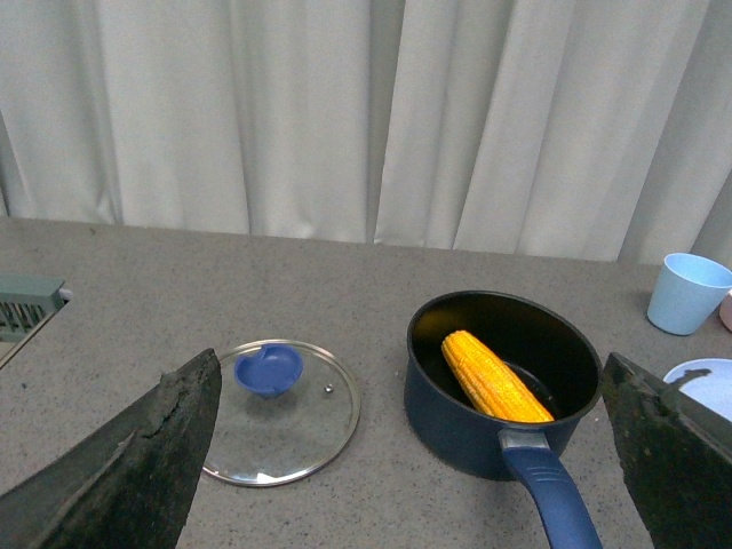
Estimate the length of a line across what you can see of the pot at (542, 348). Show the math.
True size ≈ 14.4 cm
Opposite edges: (409, 420), (580, 419)
Size in pixels = √((580 - 409)² + (420 - 419)²) = 171 px
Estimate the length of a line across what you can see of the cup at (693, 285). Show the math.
True size ≈ 10.7 cm
Opposite edges: (675, 335), (704, 257)
Size in pixels = √((704 - 675)² + (335 - 257)²) = 83 px
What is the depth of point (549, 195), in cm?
67.4
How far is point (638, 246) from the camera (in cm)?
74.2
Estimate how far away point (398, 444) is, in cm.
41.1
